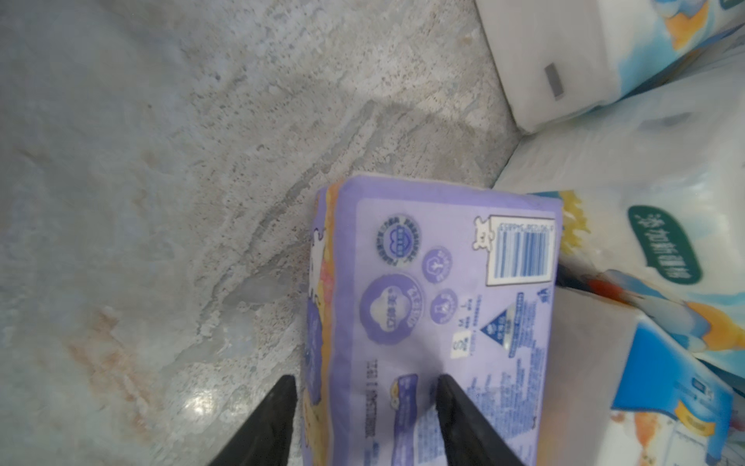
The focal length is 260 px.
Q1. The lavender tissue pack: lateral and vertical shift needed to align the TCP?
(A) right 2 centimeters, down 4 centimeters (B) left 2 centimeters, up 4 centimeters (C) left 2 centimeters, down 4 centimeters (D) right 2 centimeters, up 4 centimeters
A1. D

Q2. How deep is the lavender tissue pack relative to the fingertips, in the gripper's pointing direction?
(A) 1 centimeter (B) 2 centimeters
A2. A

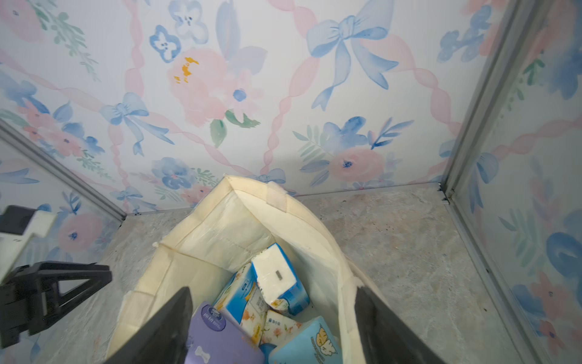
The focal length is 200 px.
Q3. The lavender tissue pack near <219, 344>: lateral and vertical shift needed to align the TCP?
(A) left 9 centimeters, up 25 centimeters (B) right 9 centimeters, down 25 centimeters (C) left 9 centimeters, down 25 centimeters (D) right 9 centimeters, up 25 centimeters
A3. C

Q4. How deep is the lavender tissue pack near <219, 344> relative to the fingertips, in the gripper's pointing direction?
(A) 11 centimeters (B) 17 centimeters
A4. A

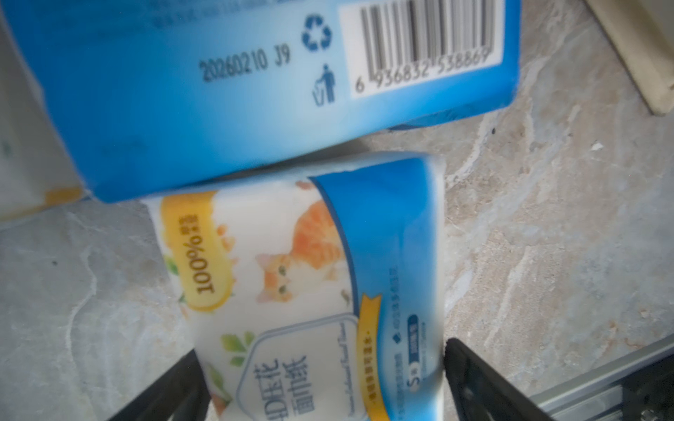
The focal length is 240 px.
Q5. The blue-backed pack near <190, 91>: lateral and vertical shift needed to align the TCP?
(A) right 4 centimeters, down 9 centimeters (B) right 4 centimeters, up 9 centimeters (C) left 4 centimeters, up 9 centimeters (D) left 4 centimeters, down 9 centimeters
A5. C

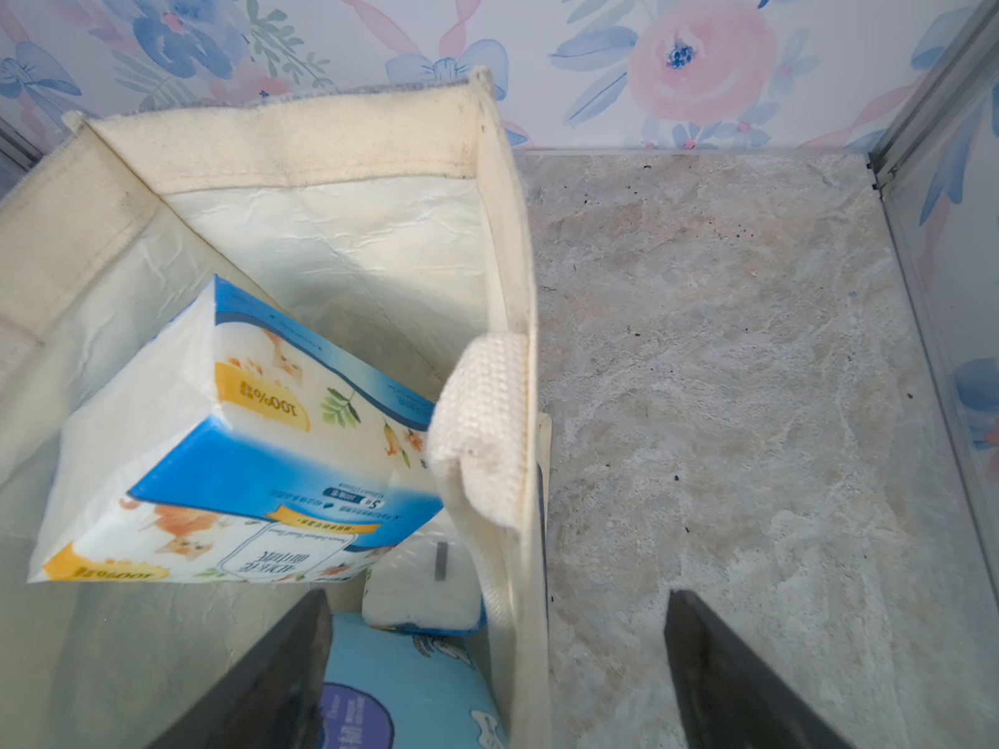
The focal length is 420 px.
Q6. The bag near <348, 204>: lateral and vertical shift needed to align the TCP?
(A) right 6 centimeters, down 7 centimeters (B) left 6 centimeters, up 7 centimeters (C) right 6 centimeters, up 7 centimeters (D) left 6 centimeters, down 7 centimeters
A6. B

